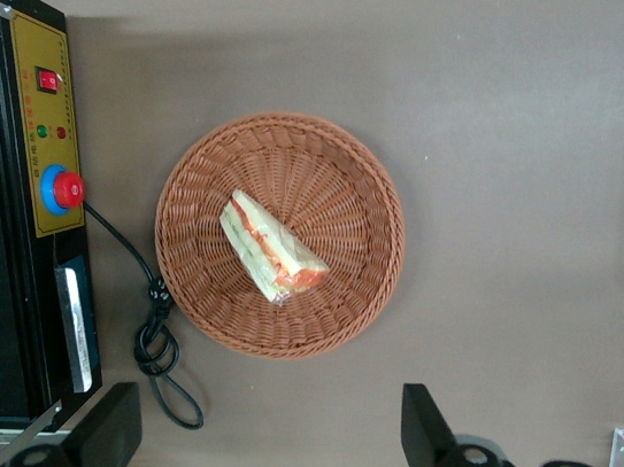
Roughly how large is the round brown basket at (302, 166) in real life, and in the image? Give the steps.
Actual size ≈ 28.8 cm
Opposite edges: (156, 235), (403, 235)
Size in pixels = 403 − 156 = 247 px
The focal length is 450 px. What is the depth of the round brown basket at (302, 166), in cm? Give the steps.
Depth = focal length × actual size ÷ size in pixels = 450 × 28.8 ÷ 247 = 52.5 cm
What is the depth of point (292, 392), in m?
0.618
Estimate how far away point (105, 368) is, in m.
0.626
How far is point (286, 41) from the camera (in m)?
0.527
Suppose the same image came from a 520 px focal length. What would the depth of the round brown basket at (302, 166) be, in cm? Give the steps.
Depth = focal length × actual size ÷ size in pixels = 520 × 28.8 ÷ 247 = 60.6 cm
